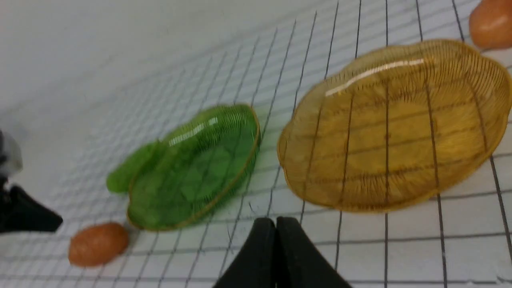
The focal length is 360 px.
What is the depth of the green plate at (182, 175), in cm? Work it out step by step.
Actual size ≈ 24.5 cm
Edges: (127, 208), (259, 130)
Size in pixels = √((259 - 127)² + (208 - 130)²) = 153 px
Depth = focal length × actual size / size in pixels = 360 × 24.5 / 153 = 57.6 cm
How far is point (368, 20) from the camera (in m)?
0.621
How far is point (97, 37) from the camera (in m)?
0.922
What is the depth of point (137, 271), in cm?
53.4
